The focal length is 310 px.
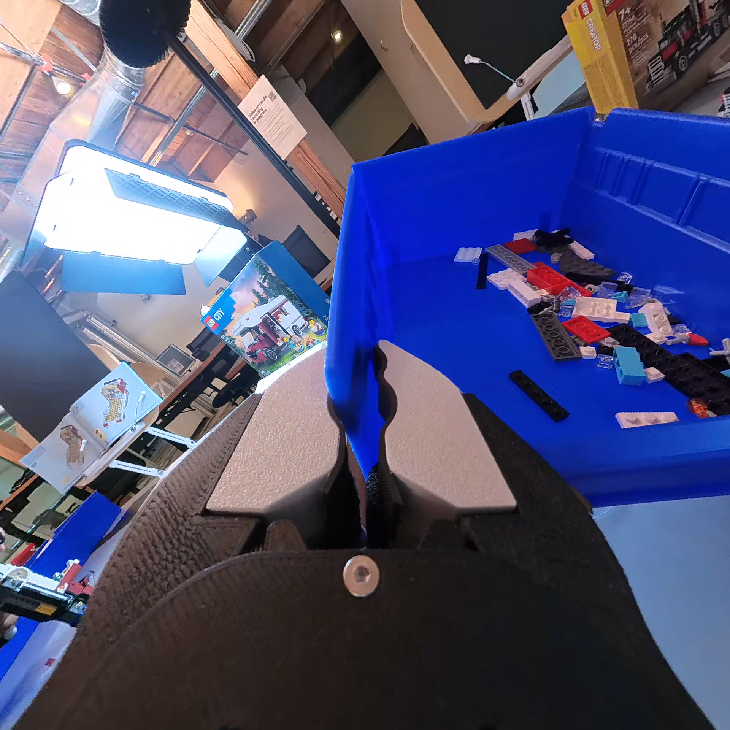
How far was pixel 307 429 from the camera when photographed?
8.2cm

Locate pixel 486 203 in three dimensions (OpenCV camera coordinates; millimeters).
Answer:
(120, -158, 301)

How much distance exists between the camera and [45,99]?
2.872 metres

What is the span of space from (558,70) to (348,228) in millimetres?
5371

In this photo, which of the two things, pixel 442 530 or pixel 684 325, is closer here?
pixel 442 530

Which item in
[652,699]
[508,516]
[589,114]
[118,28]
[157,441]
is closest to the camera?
[652,699]

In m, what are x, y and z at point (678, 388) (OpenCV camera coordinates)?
(0.173, 0.013, 0.169)

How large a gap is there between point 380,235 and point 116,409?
756mm

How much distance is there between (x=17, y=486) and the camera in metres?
2.778

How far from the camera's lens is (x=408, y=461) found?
2.87 inches

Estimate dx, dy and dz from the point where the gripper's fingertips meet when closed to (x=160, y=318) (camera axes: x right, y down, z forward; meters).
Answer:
(-3.285, -0.739, 4.780)

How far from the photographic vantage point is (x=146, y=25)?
3.857 ft

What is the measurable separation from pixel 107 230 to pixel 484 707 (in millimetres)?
768

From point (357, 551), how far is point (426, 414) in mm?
43

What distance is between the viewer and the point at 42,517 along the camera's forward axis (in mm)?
3502

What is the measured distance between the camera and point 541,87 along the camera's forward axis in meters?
3.697

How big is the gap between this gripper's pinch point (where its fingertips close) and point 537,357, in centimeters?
13.9

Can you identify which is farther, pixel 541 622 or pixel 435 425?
pixel 435 425

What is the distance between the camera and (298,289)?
1.952 ft

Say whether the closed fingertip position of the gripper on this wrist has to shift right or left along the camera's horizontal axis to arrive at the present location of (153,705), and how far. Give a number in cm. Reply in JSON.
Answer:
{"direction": "left", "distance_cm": 2.5}

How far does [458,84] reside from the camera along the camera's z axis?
488mm

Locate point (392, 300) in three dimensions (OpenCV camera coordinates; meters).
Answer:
(0.027, -0.062, 0.297)

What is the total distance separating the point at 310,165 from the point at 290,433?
2859mm

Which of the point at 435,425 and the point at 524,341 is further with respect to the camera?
the point at 524,341

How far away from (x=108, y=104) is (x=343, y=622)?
3761 millimetres

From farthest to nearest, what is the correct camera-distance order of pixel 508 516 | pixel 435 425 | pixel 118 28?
pixel 118 28, pixel 435 425, pixel 508 516

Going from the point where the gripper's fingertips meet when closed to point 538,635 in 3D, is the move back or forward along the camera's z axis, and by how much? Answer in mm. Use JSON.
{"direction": "back", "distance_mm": 101}
